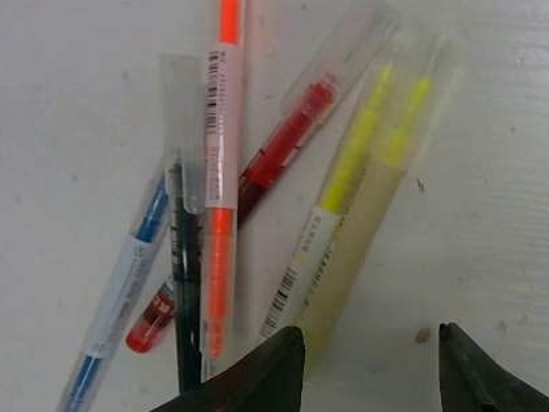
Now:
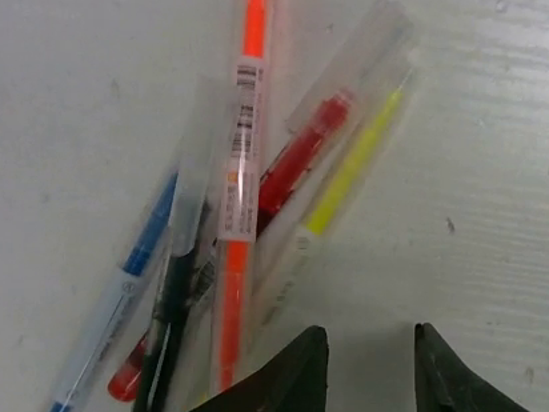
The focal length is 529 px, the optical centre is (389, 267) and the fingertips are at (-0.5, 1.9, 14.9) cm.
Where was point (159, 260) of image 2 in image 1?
[166, 227]
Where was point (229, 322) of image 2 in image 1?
[218, 280]
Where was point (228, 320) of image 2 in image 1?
[217, 278]
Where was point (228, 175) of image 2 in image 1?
[206, 150]
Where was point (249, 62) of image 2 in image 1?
[222, 48]
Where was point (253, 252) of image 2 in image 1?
[241, 219]
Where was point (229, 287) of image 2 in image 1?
[216, 248]
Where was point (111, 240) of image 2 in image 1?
[127, 212]
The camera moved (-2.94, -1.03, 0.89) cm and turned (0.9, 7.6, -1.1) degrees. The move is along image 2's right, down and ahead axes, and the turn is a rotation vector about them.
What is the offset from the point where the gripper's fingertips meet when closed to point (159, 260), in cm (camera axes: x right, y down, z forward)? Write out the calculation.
Match in image 1: (166, 227)
Lens distortion: small
Without the rotation = (166, 227) rotated by (-0.9, -7.6, 1.1) degrees = (79, 228)
Parallax in x = 79 - 159 = -80 px
Pixels from centre = 79 - 389 = -310 px
Depth = (focal length * move right - pixels from centre * move ahead) / parallax = (529 * (-2.94) - (-310) * 0.89) / (-80) = (-1555.26 - (-275.9)) / (-80) = -1279.36 / (-80) = 16.0 cm
Right of the camera = (x - centre x) * depth / focal length = (159 - 389) * 16.0 / 529 = -7.0 cm
Down from the camera = (y - centre y) * depth / focal length = (260 - 267) * 16.0 / 529 = -0.2 cm
From the fingertips = (right, down, depth) - fingertips = (-7.0, -0.2, 16.0) - (-0.5, 1.9, 14.9) = (-6.5, -2.1, 1.1) cm
Between the fingers? no
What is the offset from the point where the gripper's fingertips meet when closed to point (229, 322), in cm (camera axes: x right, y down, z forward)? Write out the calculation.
Match in image 1: (218, 280)
Lens distortion: small
Without the rotation = (218, 280) rotated by (-0.9, -7.6, 1.1) degrees = (136, 285)
Parallax in x = 136 - 229 = -93 px
Pixels from centre = 136 - 389 = -253 px
Depth = (focal length * move right - pixels from centre * move ahead) / parallax = (529 * (-2.94) - (-253) * 0.89) / (-93) = (-1555.26 - (-225.17)) / (-93) = -1330.09 / (-93) = 14.3 cm
Right of the camera = (x - centre x) * depth / focal length = (229 - 389) * 14.3 / 529 = -4.3 cm
Down from the camera = (y - centre y) * depth / focal length = (322 - 267) * 14.3 / 529 = 1.5 cm
From the fingertips = (right, down, depth) - fingertips = (-4.3, 1.5, 14.3) - (-0.5, 1.9, 14.9) = (-3.8, -0.4, -0.6) cm
Between the fingers? maybe
